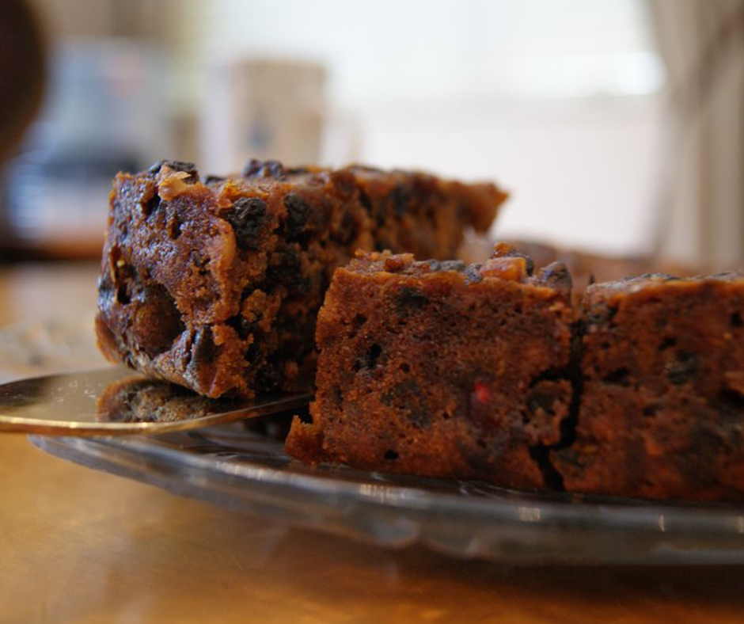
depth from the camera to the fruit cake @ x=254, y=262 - 21.9 cm.
